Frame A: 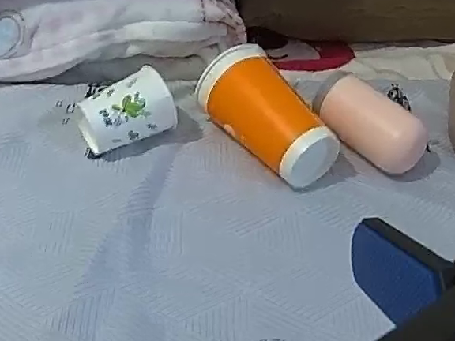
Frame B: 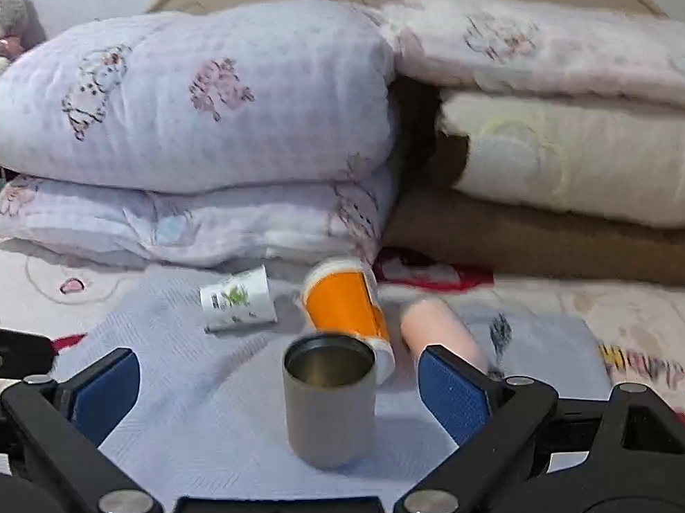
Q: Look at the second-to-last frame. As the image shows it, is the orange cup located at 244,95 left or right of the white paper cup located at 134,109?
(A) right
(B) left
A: A
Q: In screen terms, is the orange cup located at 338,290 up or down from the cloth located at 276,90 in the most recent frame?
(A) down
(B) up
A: A
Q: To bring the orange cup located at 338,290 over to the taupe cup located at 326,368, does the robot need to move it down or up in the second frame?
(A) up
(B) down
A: B
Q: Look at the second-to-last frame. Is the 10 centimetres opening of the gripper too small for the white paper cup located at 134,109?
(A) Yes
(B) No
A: B
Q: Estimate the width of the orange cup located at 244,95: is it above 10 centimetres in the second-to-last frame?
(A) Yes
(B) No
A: B
